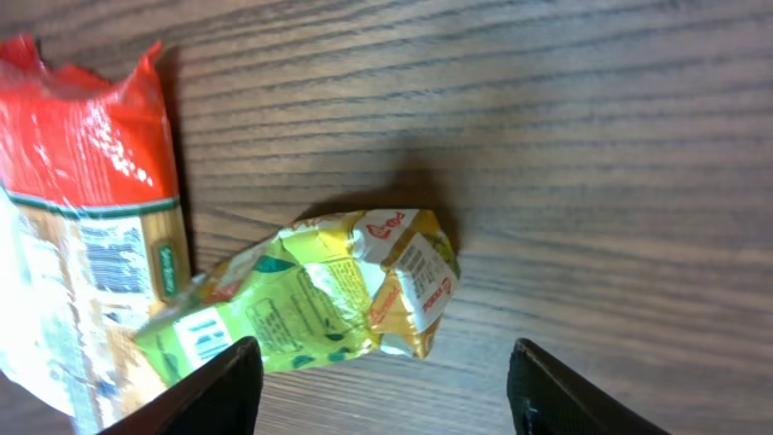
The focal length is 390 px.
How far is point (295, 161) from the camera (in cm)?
17.6
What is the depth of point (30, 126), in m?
0.161
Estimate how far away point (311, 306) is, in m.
0.133
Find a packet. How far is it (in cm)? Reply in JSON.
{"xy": [336, 290], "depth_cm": 12.8}
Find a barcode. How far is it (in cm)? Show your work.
Location: (111, 237)
Edge pixels: (89, 263), (145, 252)
Size in the image = √((145 - 89)² + (263 - 252)²) = 57 px
Real size ≈ 2.6 cm
Depth = focal length · real size / size in the image = 390 · 2.6 / 57 = 17.8 cm
